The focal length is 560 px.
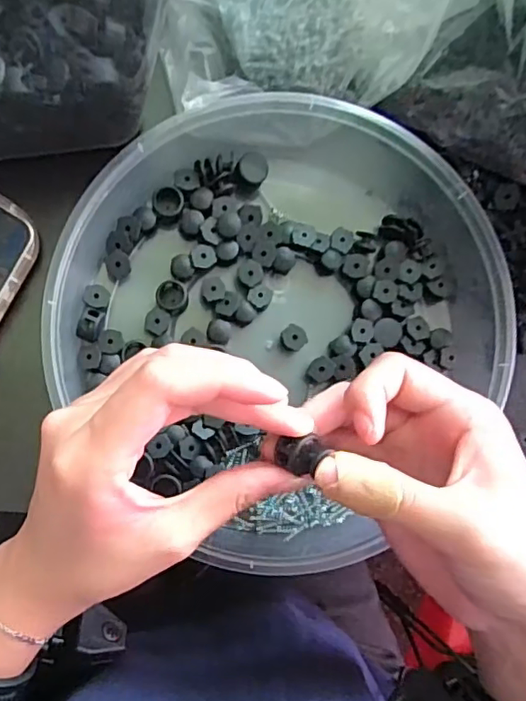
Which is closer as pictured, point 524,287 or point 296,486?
point 296,486

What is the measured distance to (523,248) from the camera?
359 millimetres

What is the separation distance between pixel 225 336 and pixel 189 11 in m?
0.170

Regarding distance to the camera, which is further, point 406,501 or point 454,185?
point 454,185

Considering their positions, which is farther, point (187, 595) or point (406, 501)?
point (187, 595)

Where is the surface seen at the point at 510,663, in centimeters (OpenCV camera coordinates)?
(10.4, 13.5, 23.7)

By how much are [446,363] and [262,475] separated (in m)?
0.160

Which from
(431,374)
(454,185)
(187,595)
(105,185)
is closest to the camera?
(431,374)

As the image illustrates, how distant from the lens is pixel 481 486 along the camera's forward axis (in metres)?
0.220

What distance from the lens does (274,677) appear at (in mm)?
254

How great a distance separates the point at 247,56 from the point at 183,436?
0.194m

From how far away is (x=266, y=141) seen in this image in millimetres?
339

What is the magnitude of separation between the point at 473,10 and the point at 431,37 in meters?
0.028

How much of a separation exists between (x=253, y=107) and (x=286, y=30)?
0.133 ft

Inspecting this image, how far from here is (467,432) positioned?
226 mm

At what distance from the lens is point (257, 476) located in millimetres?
208

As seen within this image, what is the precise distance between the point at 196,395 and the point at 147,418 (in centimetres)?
1.7

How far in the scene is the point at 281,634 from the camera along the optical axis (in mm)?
303

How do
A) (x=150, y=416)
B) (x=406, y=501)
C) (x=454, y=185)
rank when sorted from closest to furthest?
(x=150, y=416), (x=406, y=501), (x=454, y=185)

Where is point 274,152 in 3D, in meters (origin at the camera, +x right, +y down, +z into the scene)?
(0.003, -0.107, 0.345)

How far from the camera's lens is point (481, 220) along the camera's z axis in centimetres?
31.9

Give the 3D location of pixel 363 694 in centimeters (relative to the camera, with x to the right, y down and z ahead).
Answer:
(4.5, 15.7, 24.0)

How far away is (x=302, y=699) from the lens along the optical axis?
0.233m
